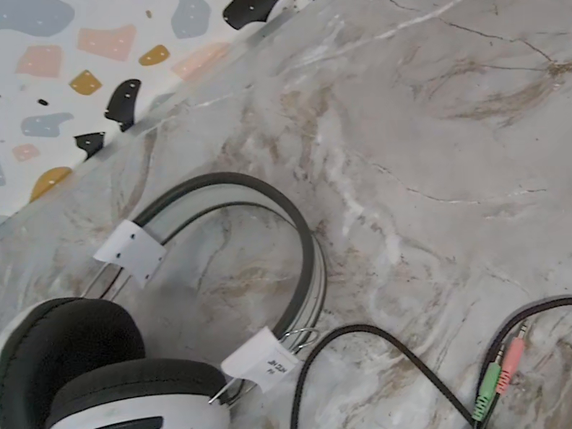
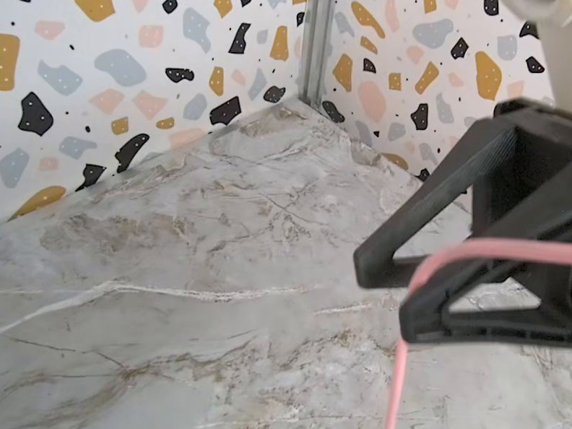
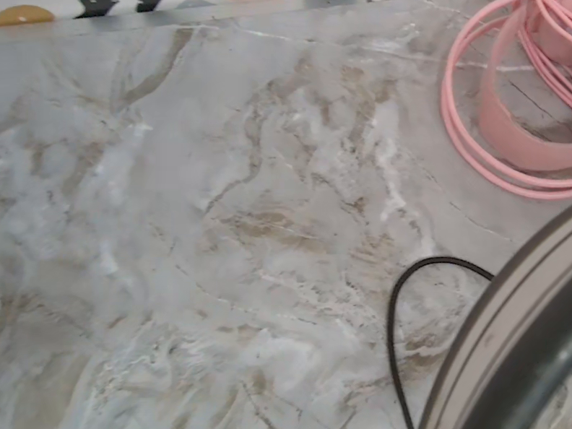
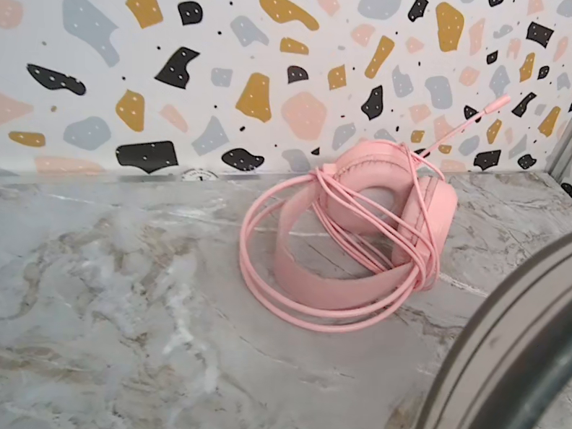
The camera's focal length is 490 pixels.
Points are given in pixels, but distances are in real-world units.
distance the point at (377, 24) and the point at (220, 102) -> 0.19 m.
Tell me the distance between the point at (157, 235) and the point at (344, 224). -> 0.18 m.
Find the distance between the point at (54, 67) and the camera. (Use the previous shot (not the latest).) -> 0.45 m.
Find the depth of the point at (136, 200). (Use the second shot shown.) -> 0.64 m.
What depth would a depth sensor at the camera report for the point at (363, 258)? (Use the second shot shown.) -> 0.17 m.
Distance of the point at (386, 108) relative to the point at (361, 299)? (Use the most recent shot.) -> 0.30 m.
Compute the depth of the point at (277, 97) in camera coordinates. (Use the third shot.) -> 0.42 m.
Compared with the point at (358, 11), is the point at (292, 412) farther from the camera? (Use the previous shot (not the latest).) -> No.
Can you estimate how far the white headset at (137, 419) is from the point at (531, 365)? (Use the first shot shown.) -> 0.23 m.
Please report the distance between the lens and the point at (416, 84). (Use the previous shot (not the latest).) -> 0.42 m.
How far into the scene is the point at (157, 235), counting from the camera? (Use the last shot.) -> 0.51 m.
